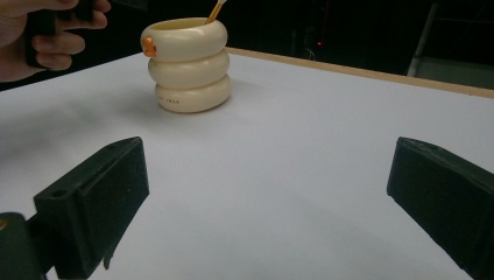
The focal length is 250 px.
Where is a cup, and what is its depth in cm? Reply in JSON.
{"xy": [182, 43], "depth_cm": 26.6}
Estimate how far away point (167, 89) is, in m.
0.30
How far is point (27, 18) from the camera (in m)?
0.24
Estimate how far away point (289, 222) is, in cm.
17.7
